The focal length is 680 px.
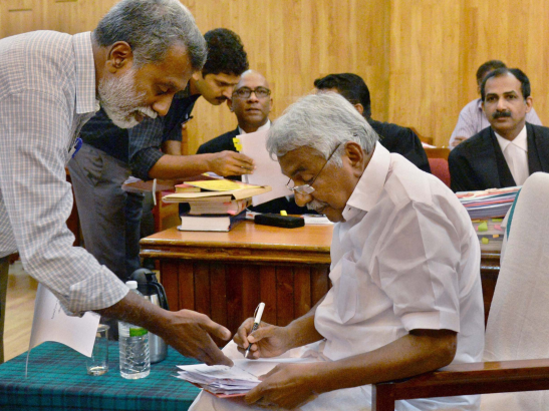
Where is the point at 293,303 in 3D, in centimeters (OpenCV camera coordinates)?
(7, 34, 239)

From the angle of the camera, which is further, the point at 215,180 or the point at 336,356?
the point at 215,180

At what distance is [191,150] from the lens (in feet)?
21.7

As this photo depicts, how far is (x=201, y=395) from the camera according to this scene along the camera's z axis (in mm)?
1423

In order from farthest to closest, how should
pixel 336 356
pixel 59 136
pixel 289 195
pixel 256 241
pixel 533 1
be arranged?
pixel 533 1
pixel 289 195
pixel 256 241
pixel 336 356
pixel 59 136

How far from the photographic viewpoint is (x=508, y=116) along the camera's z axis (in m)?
3.30

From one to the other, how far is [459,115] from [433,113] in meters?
0.29

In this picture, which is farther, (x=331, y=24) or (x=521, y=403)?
(x=331, y=24)

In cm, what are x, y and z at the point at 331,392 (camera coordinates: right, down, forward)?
(12, 39, 143)

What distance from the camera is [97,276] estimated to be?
4.13 feet

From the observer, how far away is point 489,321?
5.38ft

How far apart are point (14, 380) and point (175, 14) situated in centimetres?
106

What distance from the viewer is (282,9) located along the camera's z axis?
6.34 m

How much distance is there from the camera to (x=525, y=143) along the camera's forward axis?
3.30 m

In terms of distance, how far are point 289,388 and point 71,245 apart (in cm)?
50

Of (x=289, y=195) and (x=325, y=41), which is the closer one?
(x=289, y=195)

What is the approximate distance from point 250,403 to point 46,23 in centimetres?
626

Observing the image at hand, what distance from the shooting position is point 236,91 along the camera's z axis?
11.0 ft

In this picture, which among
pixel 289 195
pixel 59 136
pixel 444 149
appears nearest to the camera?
pixel 59 136

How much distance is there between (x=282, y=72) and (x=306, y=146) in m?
5.12

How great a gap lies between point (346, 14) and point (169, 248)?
173 inches

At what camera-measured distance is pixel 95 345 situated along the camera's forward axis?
1881mm

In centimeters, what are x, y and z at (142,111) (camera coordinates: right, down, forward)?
(-28, -20, 141)
